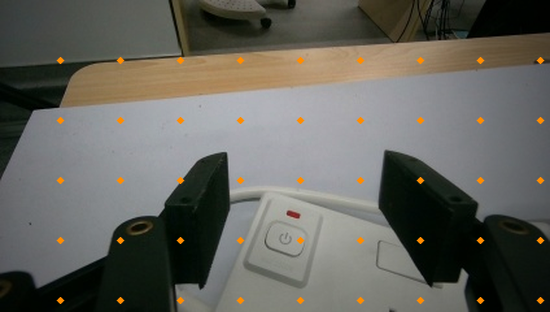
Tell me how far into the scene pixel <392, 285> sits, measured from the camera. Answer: 12.3cm
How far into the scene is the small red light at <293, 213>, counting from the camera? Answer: 14.1cm
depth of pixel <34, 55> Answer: 119.9cm
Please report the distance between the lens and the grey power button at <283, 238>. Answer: 13.2cm
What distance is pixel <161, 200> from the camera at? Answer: 17.0cm
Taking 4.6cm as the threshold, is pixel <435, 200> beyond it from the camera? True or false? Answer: true
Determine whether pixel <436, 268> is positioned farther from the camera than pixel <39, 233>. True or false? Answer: false
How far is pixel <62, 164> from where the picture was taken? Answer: 18.2cm
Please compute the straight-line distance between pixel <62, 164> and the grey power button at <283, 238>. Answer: 15.4cm
